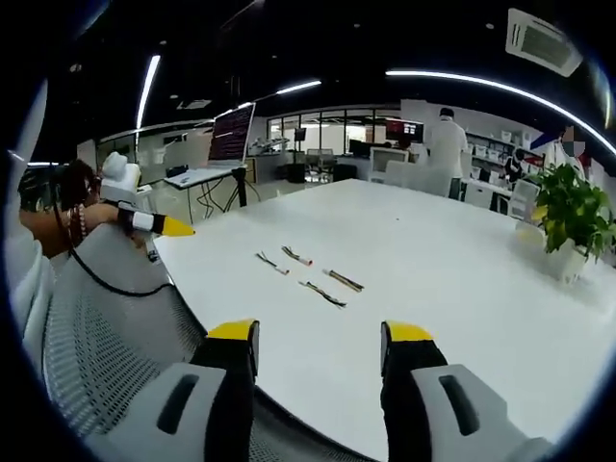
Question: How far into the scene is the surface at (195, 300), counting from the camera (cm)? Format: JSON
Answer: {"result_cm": 28}

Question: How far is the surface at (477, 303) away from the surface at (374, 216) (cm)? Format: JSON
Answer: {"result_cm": 44}

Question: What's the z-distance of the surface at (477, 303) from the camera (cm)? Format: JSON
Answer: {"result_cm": 25}

